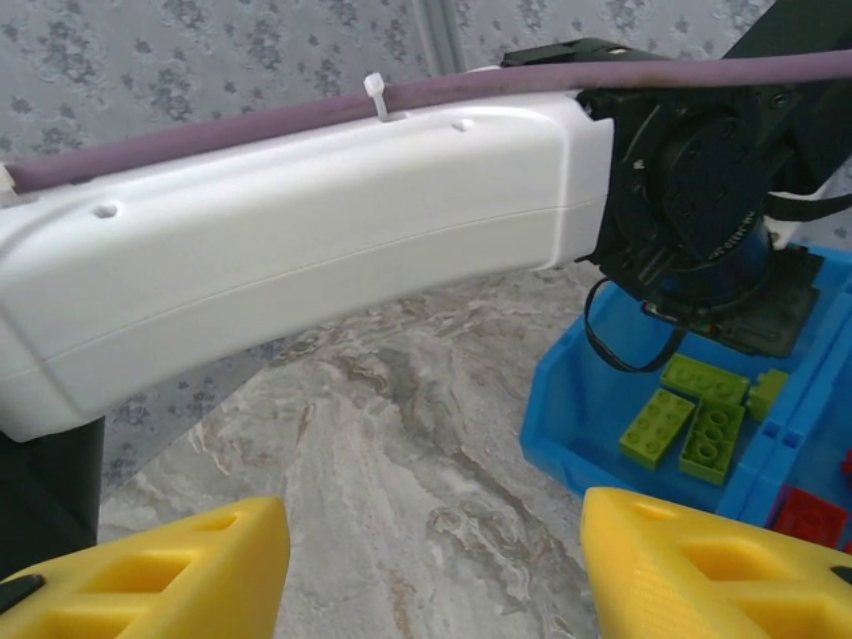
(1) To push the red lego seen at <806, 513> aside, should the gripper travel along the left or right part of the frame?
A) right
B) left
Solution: A
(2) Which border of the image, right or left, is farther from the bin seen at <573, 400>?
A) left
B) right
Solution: A
